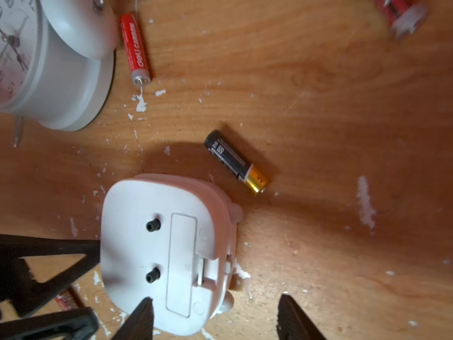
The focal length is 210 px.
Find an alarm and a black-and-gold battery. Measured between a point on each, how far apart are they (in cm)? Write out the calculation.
Alarm: at (38, 48), depth ≈ 14.1 cm
Black-and-gold battery: at (221, 147), depth ≈ 13.9 cm
Offset in the image plane ≈ 13.5 cm
Depth offset = 14.1 − 13.9 = 0.2 cm
Straight-line distance = √(offset in the image plane² + depth offset²) = √(13.5² + 0.2²) = 13.5 cm
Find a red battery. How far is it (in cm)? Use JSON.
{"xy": [134, 45], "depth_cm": 16.2}
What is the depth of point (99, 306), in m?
0.21
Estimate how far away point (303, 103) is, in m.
0.13
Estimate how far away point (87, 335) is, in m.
0.14
